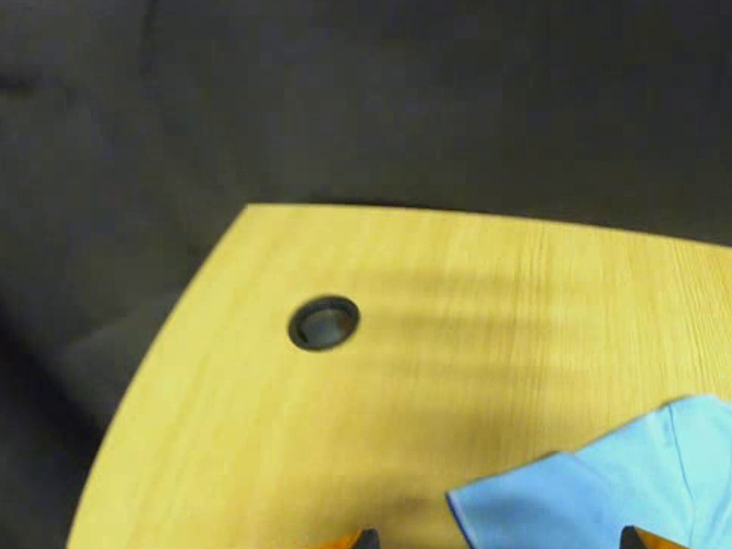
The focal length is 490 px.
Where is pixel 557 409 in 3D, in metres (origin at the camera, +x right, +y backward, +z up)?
(0.118, -0.274, -0.095)

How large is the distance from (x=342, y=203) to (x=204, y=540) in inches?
13.47

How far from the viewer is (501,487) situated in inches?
9.44

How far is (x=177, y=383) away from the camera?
1.160ft

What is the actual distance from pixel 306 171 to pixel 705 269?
0.364 m

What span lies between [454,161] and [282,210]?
0.187 m

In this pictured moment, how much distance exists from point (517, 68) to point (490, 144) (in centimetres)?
7.7

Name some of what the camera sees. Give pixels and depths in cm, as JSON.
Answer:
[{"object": "sleeve", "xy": [572, 546], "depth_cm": 20.2}]

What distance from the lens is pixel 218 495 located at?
0.276 meters

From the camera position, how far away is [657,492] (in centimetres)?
21.3

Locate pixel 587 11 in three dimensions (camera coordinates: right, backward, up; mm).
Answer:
(116, -236, 193)

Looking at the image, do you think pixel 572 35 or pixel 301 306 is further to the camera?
pixel 301 306

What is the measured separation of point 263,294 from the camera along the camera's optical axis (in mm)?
407

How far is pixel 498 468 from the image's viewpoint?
0.832 ft

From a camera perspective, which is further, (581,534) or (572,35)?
(572,35)

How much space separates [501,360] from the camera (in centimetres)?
31.2

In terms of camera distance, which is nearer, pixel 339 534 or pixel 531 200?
pixel 339 534

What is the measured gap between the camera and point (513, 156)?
35.6 cm
